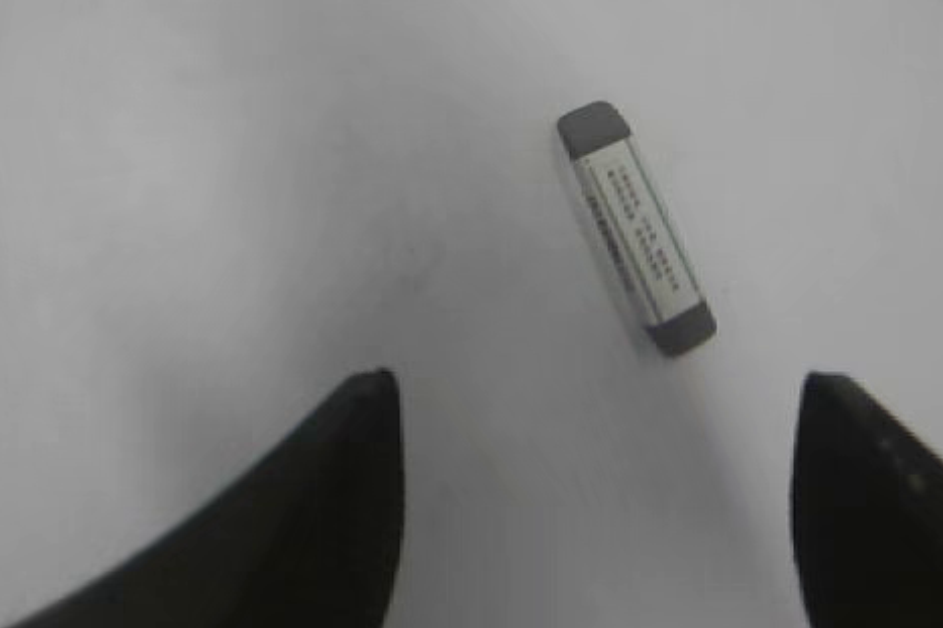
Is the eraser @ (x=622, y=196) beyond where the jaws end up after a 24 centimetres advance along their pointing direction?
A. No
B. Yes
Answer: A
